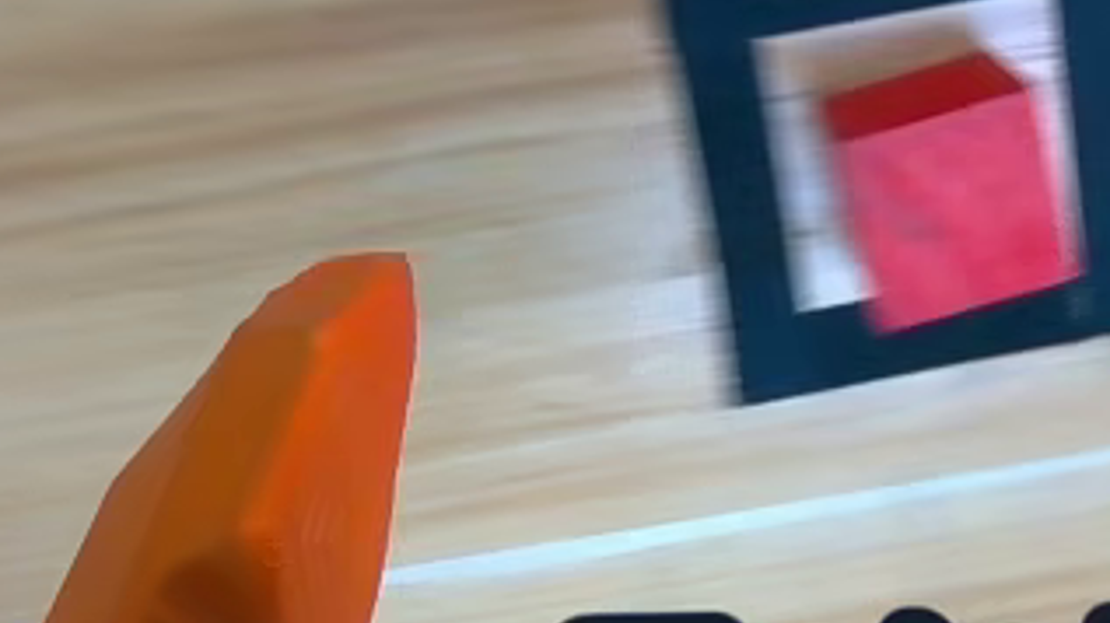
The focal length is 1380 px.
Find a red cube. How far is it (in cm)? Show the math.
Pixel: (940, 145)
Opposite edges: (845, 215), (1049, 162)
Span in pixels = sqrt((1049 - 845)**2 + (215 - 162)**2) = 211 px
Physical span ~ 3.9 cm
Depth = focal length * physical span / span in pixels = 1380 * 3.9 / 211 = 25.5 cm
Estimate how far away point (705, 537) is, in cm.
32.5
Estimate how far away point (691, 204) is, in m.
0.301
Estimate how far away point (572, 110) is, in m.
0.294
